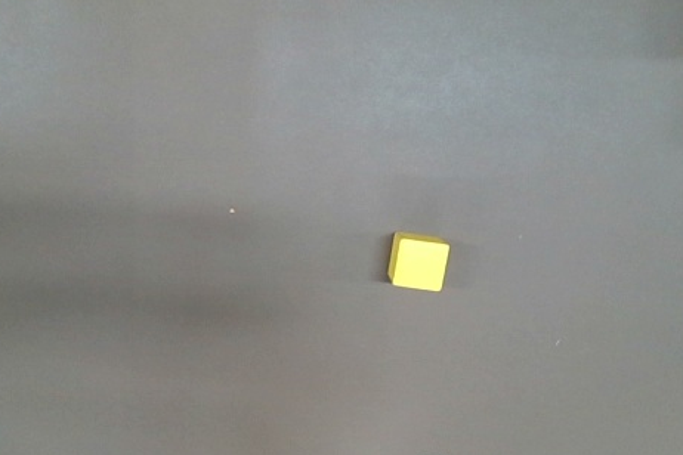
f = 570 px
1. What width must the gripper clear to close on the block?
I'd put it at 5.8 centimeters.
